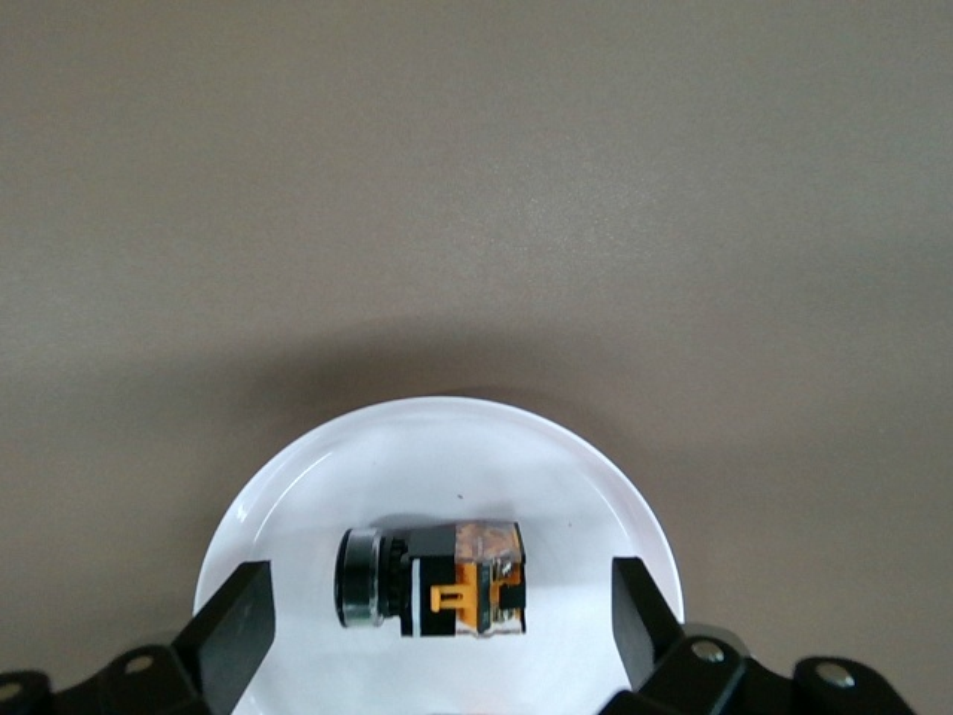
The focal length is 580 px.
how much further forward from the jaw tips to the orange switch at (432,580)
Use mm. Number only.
34
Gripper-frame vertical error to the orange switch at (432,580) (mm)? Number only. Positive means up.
-21
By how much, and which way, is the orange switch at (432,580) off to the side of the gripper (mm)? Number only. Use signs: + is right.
-5
